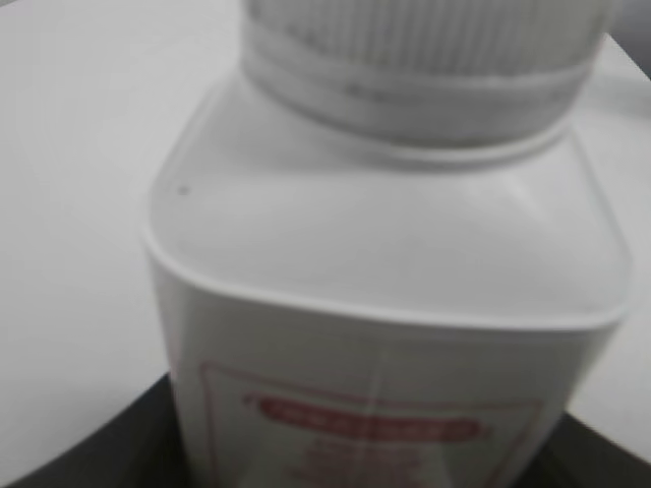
The surface at (34, 234) is how far from the camera?
Options: 1.8 in | 8.3 in | 3.9 in
Answer: 8.3 in
The surface at (54, 135) is how far from the camera?
Options: 10.7 in | 5.9 in
Answer: 10.7 in
The surface at (607, 363) is how far from the camera?
Options: 4.5 in | 14.0 in | 24.7 in | 7.9 in
Answer: 7.9 in
